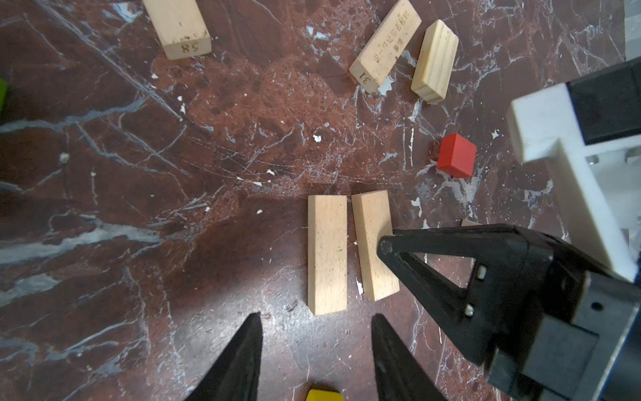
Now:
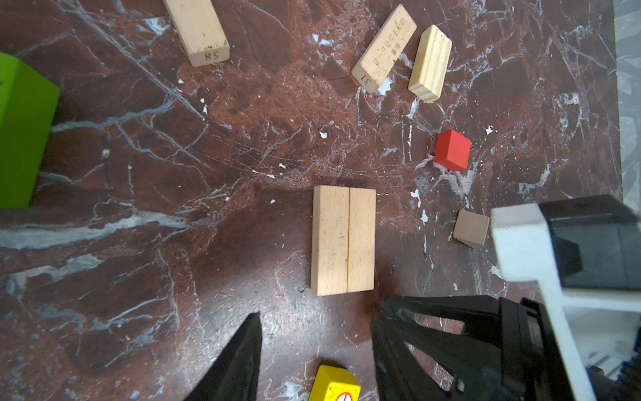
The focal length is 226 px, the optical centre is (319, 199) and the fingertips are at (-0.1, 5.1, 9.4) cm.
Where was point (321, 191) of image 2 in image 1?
[316, 201]
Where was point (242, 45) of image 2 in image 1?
[226, 36]
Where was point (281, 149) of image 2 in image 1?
[270, 154]
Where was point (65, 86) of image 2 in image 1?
[15, 79]
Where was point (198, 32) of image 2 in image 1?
[174, 20]
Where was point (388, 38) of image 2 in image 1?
[390, 33]
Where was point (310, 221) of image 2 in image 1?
[303, 233]
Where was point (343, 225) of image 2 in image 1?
[340, 237]
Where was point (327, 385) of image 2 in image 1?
out of view
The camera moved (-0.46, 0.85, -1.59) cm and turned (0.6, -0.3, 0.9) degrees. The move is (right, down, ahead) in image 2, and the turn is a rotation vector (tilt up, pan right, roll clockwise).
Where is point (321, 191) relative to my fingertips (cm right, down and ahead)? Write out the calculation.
In image 1: (316, 201)
Lens distortion: small
Without the rotation = (316, 201) rotated by (-0.6, 0.3, -0.9) degrees = (317, 203)
Disparity in y = 203 - 191 = 12 px
Pixels from centre = 203 - 199 = 4 px
Depth = (focal length * move down - pixels from centre * move ahead) / disparity = (226 * 0.85 - 4 * (-1.59)) / 12 = (192.1 - (-6.36)) / 12 = 198.46 / 12 = 16.5 cm
Right of the camera = (x - centre x) * depth / focal length = (321 - 319) * 16.5 / 226 = 0.1 cm
Down from the camera = (y - centre y) * depth / focal length = (191 - 199) * 16.5 / 226 = -0.6 cm
Offset = (right, down, depth) - fingertips = (0.1, -0.6, 16.5) - (-0.1, 5.1, 9.4) = (0.2, -5.7, 7.1) cm
Would closing now pinch that exact spot? no
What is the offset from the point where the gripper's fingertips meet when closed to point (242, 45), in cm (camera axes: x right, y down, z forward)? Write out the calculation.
In image 1: (226, 36)
Lens distortion: small
Without the rotation = (226, 36) rotated by (-0.6, 0.3, -0.9) degrees = (226, 41)
Disparity in x = 226 - 242 = -16 px
Pixels from centre = 226 - 319 = -93 px
Depth = (focal length * move right - pixels from centre * move ahead) / disparity = (226 * (-0.46) - (-93) * (-1.59)) / (-16) = (-103.96 - 147.87) / (-16) = -251.83 / (-16) = 15.7 cm
Right of the camera ≈ -5.4 cm
Down from the camera ≈ -10.0 cm
Offset = (right, down, depth) - fingertips = (-5.4, -10.0, 15.7) - (-0.1, 5.1, 9.4) = (-5.3, -15.1, 6.3) cm
Would closing now pinch that exact spot? no
